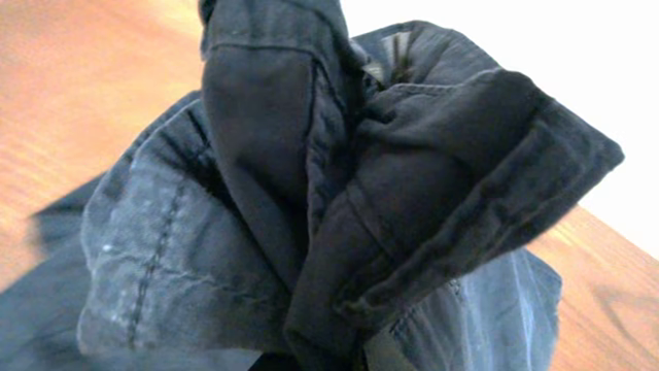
| nearest pick (the spot at pixel (567, 288), the spot at pixel (43, 171)) | spot at pixel (43, 171) |
| distance camera to the spot at pixel (105, 101) (cm) | 30.2 |
| depth reading for the spot at pixel (603, 212) (cm) | 40.1 |
| camera range to the spot at pixel (34, 86) (cm) | 29.0 |
